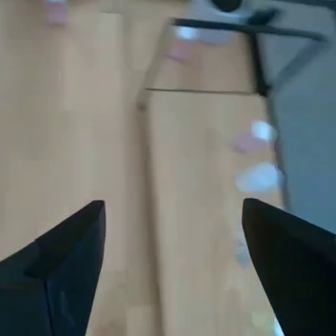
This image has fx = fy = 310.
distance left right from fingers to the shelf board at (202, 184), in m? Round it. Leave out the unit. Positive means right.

0.08

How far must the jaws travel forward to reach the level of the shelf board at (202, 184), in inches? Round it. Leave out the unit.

12

